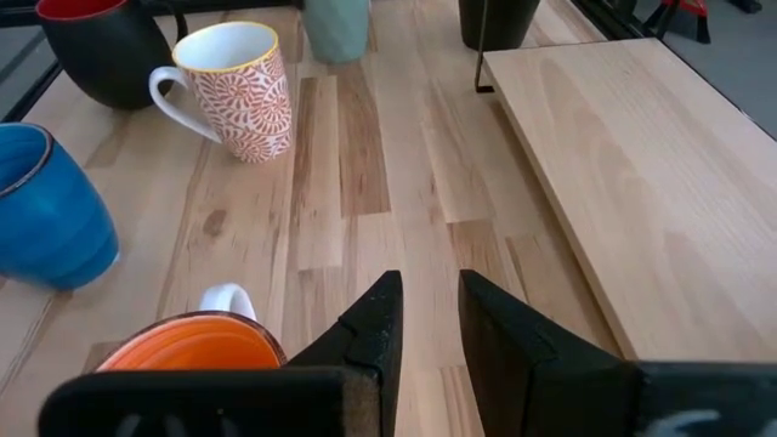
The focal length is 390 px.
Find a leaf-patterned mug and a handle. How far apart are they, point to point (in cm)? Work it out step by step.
Leaf-patterned mug: at (257, 103), depth ≈ 33.3 cm
Handle: at (165, 73), depth ≈ 31.8 cm
Offset across the image ≈ 7.4 cm
Depth offset = 33.3 − 31.8 = 1.5 cm
Distance = √(offset across the image² + depth offset²) = √(7.4² + 1.5²) = 7.6 cm
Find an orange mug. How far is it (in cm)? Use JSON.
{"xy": [211, 339], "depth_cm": 17.7}
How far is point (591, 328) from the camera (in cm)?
27.1
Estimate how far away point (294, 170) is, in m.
0.380
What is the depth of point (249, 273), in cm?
30.7
